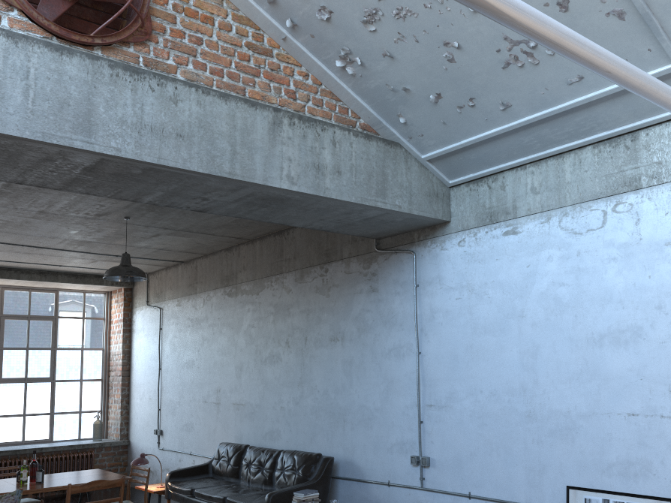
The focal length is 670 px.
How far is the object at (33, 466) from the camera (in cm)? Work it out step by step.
Endpoints: (34, 450), (34, 482)
Real size ≈ 33.8 cm
Size in the image = 482 − 450 = 32 px
Depth = focal length × real size / size in the image = 670 × 33.8 / 32 = 707.7 cm
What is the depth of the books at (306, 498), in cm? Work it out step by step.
Endpoints: (292, 497), (319, 497)
Real size ≈ 27.6 cm
Size in the image = 319 − 292 = 27 px
Depth = focal length × real size / size in the image = 670 × 27.6 / 27 = 684.9 cm
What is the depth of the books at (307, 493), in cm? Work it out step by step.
Endpoints: (293, 493), (318, 492)
Real size ≈ 25.8 cm
Size in the image = √((318 − 293)² + (493 − 492)²) = 25 px
Depth = focal length × real size / size in the image = 670 × 25.8 / 25 = 691.4 cm
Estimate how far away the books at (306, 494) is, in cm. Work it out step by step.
Endpoints: (293, 494), (319, 493)
Real size ≈ 26.8 cm
Size in the image = √((319 − 293)² + (494 − 493)²) = 26 px
Depth = focal length × real size / size in the image = 670 × 26.8 / 26 = 690.6 cm
